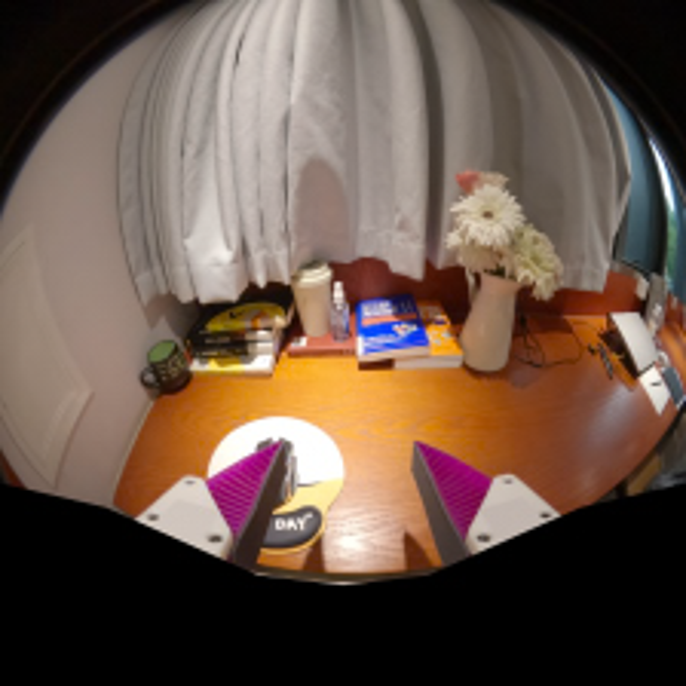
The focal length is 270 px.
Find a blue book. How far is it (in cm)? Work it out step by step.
Position in the image: (390, 326)
Edges: (360, 330), (421, 324)
Span in pixels = √((421 − 360)² + (330 − 324)²) = 61 px
True span ≈ 13.5 cm
Distance = focal length × true span / span in pixels = 270 × 13.5 / 61 = 59.8 cm
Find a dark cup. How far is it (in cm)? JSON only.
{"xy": [166, 369], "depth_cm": 48.7}
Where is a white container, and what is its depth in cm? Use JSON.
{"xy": [310, 283], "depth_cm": 52.5}
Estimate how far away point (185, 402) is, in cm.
50.6
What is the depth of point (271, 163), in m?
0.353
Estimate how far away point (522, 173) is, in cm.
43.9
